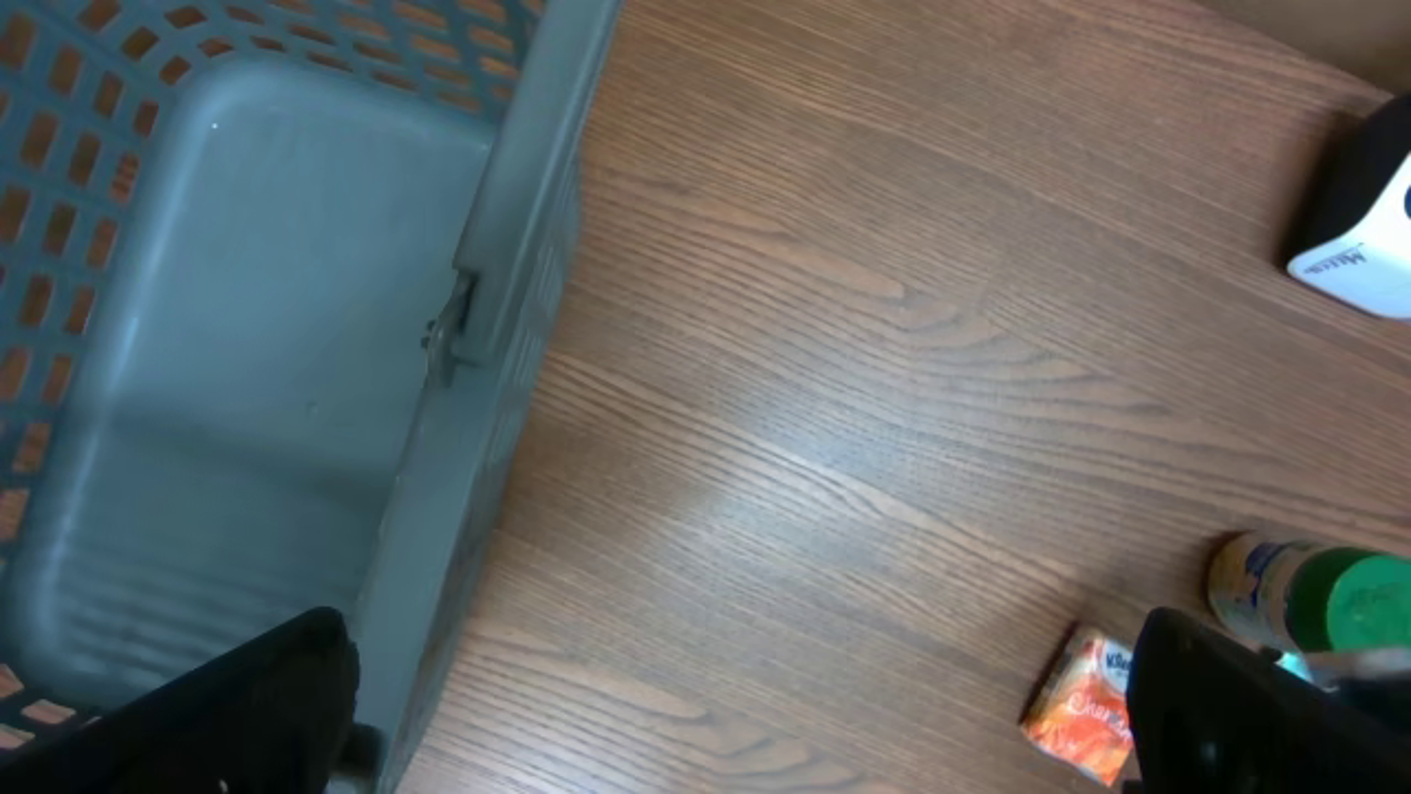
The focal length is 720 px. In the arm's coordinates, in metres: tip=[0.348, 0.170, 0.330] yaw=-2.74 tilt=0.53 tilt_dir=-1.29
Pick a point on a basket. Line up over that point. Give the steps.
Basket: pixel (292, 162)
Where the gripper would land: (665, 491)
Offset right in the image ≈ -0.217 m
Offset up in the image ≈ 0.188 m
Image right, in the arm's axes = (cos(yaw), sin(yaw)) = (cos(-2.74), sin(-2.74)) = (-0.920, -0.391)
Image up, in the arm's axes = (-sin(yaw), cos(yaw)) = (0.391, -0.920)
Move = offset right * image right + offset up * image up = -0.217 * (-0.920, -0.391) + 0.188 * (0.391, -0.920) = (0.273, -0.088) m
Target = tip + move = (0.348, 0.170) + (0.273, -0.088) = (0.621, 0.082) m
Distance to move = sqrt(0.273^2 + (-0.088)^2) = 0.287 m
Lined up before the move (within 0.02 m)? 0.287 >= 0.02, so no
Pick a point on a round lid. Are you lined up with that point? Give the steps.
Round lid: pixel (1370, 598)
Where the gripper would land: (665, 491)
Offset right in the image ≈ 0.359 m
Offset up in the image ≈ -0.047 m
Image right, in the arm's axes = (cos(yaw), sin(yaw)) = (cos(-2.74), sin(-2.74)) = (-0.920, -0.391)
Image up, in the arm's axes = (-sin(yaw), cos(yaw)) = (0.391, -0.920)
Move = offset right * image right + offset up * image up = 0.359 * (-0.920, -0.391) + (-0.047) * (0.391, -0.920) = (-0.349, -0.097) m
Target = tip + move = (0.348, 0.170) + (-0.349, -0.097) = (-0.001, 0.073) m
Distance to move = sqrt((-0.349)^2 + (-0.097)^2) = 0.362 m
Lined up (within 0.02 m)? 0.362 >= 0.02, so no
